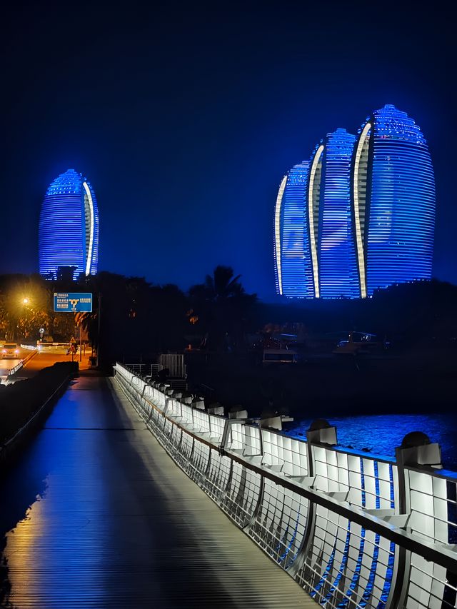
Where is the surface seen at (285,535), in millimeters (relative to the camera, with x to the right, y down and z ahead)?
(531, 2158, 8117)

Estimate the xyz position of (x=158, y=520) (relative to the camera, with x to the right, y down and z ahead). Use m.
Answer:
(-0.82, 2.54, 10.17)

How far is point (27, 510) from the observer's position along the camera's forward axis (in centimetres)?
1069

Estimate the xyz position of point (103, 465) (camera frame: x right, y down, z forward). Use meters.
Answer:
(-2.29, 2.96, 15.89)

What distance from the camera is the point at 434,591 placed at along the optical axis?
4910 mm

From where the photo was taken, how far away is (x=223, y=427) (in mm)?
12641

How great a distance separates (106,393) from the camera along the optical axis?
1674 inches

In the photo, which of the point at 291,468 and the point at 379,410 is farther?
the point at 379,410

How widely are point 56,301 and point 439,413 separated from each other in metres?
31.8

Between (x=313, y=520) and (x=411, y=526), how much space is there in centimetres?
211

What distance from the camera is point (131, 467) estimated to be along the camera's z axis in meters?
15.6

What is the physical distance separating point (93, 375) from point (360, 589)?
59.3m

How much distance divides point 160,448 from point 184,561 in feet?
37.3

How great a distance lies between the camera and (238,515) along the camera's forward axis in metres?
10.0

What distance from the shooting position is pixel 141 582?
7.10 meters

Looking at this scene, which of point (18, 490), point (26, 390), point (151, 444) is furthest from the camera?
point (26, 390)

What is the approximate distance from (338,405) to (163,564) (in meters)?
66.7

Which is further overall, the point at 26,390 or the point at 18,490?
the point at 26,390

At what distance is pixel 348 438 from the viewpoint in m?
52.2

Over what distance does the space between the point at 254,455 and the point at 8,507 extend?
3519 millimetres

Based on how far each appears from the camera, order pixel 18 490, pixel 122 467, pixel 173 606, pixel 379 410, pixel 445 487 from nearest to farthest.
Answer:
pixel 445 487 < pixel 173 606 < pixel 18 490 < pixel 122 467 < pixel 379 410

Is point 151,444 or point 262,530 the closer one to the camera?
point 262,530

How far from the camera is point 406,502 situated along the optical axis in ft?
17.1
